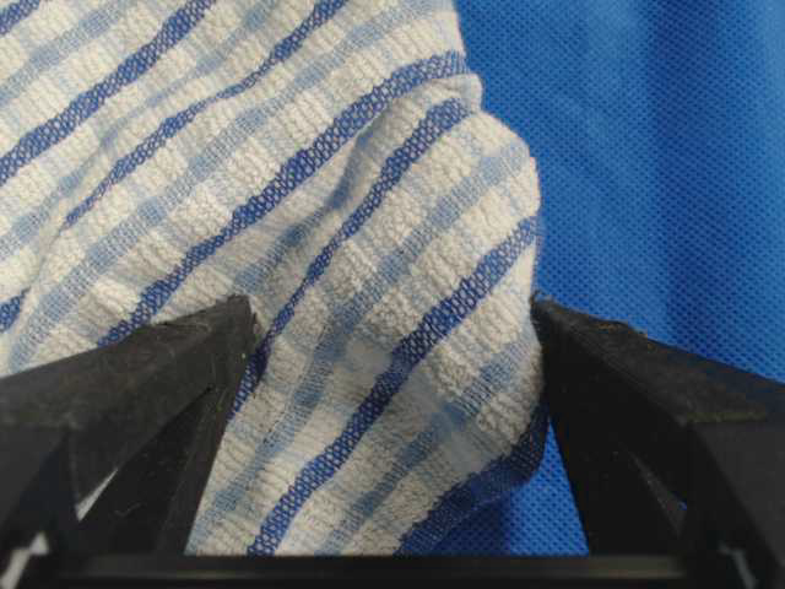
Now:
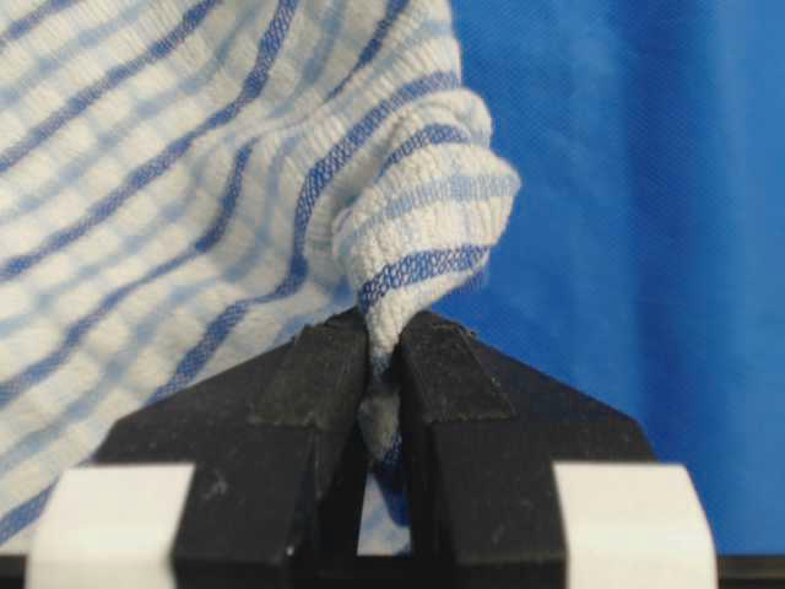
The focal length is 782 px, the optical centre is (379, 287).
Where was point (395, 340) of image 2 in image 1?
moved
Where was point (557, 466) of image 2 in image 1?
moved
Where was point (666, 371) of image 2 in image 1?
hidden
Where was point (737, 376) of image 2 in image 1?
out of view
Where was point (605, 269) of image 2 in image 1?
[629, 263]
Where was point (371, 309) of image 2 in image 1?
moved
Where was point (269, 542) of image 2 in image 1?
on the gripper
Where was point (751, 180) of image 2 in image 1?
out of view
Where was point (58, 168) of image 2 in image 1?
out of view
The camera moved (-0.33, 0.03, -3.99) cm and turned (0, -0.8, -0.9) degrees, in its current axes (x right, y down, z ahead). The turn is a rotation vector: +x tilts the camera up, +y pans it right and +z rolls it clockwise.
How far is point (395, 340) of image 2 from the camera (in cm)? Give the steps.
In image 1: it moved, so can't triangulate
Depth ≈ 12.8 cm
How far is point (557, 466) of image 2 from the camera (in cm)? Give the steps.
In image 1: it moved, so can't triangulate
Depth ≈ 8.5 cm
